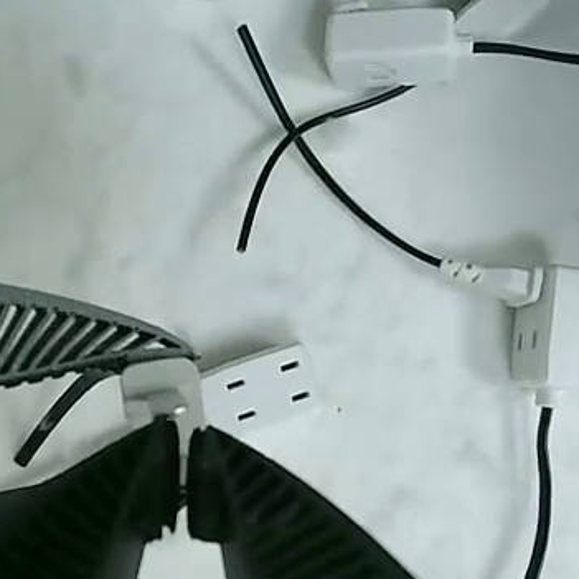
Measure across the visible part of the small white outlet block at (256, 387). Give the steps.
Actual size ≈ 2.7 cm
Endpoints: (245, 357), (269, 422)
Size in the image = √((269 − 245)² + (422 − 357)²) = 69 px
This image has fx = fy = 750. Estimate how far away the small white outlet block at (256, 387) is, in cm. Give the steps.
Depth = focal length × actual size / size in the image = 750 × 2.7 / 69 = 29.3 cm
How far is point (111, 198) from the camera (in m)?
0.298
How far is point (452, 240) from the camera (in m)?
0.316
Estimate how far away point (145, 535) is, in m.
0.116
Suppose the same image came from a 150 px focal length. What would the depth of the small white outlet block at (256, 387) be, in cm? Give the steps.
Depth = focal length × actual size / size in the image = 150 × 2.7 / 69 = 5.9 cm
